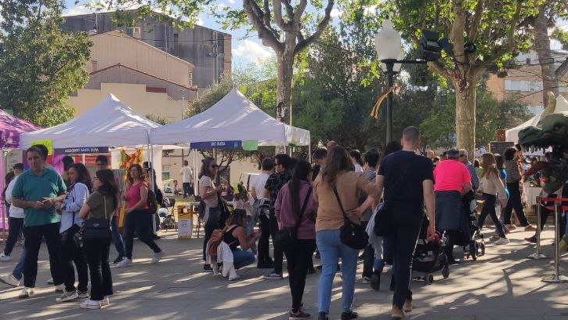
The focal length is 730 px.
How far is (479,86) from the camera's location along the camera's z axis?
43.6 meters

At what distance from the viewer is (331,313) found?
7.40 meters

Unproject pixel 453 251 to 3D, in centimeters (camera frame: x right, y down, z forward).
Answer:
(262, 141, 1126)

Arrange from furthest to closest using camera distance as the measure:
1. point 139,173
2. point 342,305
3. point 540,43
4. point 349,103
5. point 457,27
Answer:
point 349,103, point 540,43, point 457,27, point 139,173, point 342,305

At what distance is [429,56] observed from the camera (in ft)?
39.8

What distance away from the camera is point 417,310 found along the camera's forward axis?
7.33 m

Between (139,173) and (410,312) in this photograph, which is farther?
(139,173)

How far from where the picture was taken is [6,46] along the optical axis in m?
33.8

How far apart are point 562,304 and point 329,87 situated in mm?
31723

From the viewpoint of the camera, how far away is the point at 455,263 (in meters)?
10.7

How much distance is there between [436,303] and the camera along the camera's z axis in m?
7.71

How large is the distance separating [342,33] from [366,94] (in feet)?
11.1

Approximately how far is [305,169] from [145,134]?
8566mm

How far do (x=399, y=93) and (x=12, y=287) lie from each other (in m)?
30.5

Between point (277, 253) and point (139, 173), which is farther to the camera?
point (139, 173)

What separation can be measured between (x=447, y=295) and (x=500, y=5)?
1544cm

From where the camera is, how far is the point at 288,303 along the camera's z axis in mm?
8090

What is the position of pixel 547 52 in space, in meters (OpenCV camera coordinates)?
(11.54, -4.68, 32.06)

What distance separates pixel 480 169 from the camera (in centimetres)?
1712

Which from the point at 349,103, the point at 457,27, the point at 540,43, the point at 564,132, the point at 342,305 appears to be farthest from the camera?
the point at 349,103

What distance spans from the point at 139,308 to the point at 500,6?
16.9m

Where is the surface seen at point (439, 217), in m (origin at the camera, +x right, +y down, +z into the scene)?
(2.14, 0.79, 10.02)

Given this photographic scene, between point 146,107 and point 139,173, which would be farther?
point 146,107
